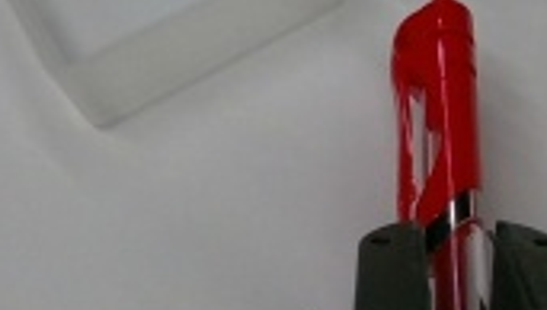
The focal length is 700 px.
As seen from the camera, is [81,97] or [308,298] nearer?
[308,298]

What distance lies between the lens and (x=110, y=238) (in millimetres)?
154

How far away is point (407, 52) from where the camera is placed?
124 millimetres

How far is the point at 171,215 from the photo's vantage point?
0.505 ft

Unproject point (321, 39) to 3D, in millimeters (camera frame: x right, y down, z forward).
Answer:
(12, -28, 174)

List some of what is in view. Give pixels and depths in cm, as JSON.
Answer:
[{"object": "red pen", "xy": [439, 123], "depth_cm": 10.7}]

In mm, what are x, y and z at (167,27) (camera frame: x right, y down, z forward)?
(-22, -28, 162)

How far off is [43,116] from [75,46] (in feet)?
0.075

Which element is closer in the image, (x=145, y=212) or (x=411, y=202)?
(x=411, y=202)

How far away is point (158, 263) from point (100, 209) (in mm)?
21

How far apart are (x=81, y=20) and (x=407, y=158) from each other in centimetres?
11.4

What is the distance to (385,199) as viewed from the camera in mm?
144

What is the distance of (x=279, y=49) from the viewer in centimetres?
17.6

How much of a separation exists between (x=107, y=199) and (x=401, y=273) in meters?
0.093

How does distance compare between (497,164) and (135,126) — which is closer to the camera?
(497,164)

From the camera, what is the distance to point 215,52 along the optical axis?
17.3cm

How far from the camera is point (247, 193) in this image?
6.01 inches

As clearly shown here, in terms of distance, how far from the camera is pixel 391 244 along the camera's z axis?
0.091m
